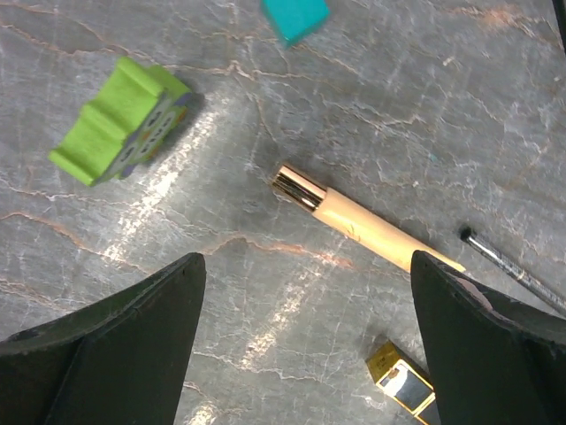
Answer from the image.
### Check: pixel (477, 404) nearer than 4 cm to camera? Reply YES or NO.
NO

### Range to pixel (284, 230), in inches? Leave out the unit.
9.0

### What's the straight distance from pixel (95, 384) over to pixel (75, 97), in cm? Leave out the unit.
17.5

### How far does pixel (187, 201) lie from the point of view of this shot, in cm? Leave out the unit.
22.1

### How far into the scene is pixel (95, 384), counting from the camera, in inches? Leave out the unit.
3.0

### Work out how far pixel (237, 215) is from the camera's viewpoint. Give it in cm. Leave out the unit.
22.5

